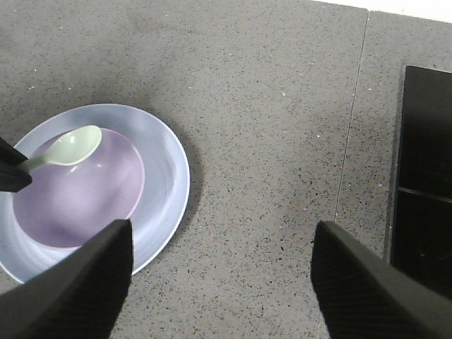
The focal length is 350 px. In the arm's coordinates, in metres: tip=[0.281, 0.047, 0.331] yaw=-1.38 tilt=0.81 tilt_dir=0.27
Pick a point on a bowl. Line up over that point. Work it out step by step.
Bowl: pixel (69, 203)
Where the gripper would land: (238, 295)
Gap right in the image ~ -0.190 m
Gap up in the image ~ 0.095 m
Image right, in the arm's axes = (cos(yaw), sin(yaw)) = (cos(-1.38), sin(-1.38)) = (0.190, -0.982)
Image up, in the arm's axes = (-sin(yaw), cos(yaw)) = (0.982, 0.190)
Move = gap right * image right + gap up * image up = -0.190 * (0.190, -0.982) + 0.095 * (0.982, 0.190) = (0.057, 0.205) m
Target = tip + move = (0.281, 0.047) + (0.057, 0.205) = (0.338, 0.252) m
Distance to move = sqrt(0.057**2 + 0.205**2) = 0.213 m
Lined up before moving (within 0.02 m)? 0.213 >= 0.02, so no
